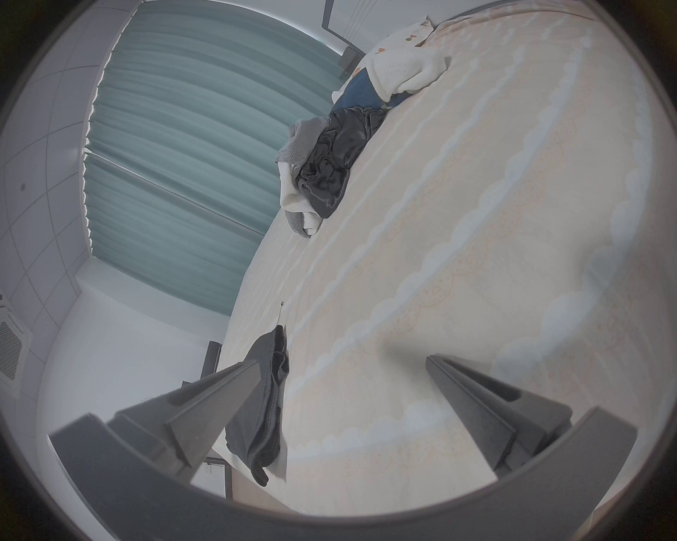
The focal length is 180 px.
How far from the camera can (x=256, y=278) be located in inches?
31.22

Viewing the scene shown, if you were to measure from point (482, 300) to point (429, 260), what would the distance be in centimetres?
4.7

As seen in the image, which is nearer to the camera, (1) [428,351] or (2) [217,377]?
(2) [217,377]

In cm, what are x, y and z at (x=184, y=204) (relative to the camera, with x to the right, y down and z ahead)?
(-149.0, -65.0, 139.4)

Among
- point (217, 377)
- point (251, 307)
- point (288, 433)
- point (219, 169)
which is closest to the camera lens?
point (217, 377)

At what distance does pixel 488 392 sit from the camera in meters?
0.046

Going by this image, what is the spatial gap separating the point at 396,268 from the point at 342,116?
349mm

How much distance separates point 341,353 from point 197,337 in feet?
9.520

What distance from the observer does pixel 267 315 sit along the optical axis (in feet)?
1.347

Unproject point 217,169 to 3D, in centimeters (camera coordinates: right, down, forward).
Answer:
(-104.4, -87.5, 128.5)

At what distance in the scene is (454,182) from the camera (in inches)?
4.74

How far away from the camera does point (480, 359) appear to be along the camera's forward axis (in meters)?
0.070

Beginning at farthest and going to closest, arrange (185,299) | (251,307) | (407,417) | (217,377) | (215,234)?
(185,299) > (215,234) > (251,307) > (407,417) > (217,377)

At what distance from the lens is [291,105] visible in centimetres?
107.5

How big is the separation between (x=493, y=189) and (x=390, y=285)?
10.2 centimetres

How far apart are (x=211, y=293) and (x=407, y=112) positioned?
273.0 cm

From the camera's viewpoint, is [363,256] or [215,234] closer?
[363,256]

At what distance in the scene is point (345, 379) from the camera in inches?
5.41

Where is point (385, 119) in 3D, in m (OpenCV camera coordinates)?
(0.095, -0.302, 0.295)

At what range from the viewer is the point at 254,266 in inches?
44.26

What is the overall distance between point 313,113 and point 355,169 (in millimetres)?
1346

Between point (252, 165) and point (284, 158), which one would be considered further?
point (252, 165)

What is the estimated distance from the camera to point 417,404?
84 millimetres
